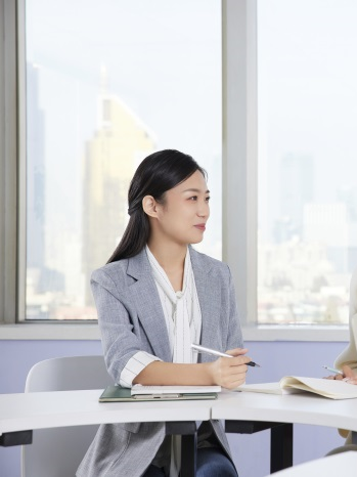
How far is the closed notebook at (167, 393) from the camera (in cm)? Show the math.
Edges: (101, 393), (219, 393)
Actual size ≈ 22.6 cm
Size in the image = 219 − 101 = 118 px
Focal length ≈ 1490 px
Depth = focal length × actual size ÷ size in the image = 1490 × 22.6 ÷ 118 = 285.4 cm
